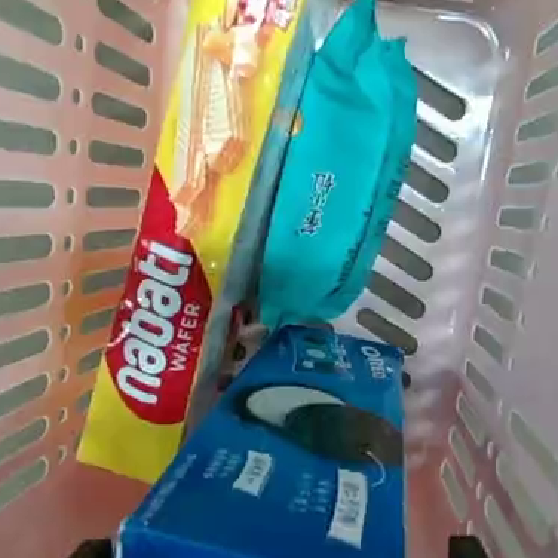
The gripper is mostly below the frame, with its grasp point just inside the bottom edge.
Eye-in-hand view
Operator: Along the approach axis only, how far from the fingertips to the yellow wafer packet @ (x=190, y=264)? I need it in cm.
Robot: Approx. 3.4 centimeters.
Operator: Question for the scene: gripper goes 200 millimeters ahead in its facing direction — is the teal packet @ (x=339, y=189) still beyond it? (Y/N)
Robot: N
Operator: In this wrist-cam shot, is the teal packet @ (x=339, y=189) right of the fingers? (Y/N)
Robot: Y
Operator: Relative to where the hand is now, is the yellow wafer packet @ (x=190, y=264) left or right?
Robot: Hmm, left.
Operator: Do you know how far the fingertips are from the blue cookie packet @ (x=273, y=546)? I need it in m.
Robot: 0.042 meters away.
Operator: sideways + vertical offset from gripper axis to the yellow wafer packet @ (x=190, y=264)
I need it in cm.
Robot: You'd move 3.2 centimeters left and 7.5 centimeters up.
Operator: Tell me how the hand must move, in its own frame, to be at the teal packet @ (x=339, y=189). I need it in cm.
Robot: Move 1.6 centimeters right, 10.4 centimeters up and 7.4 centimeters forward.
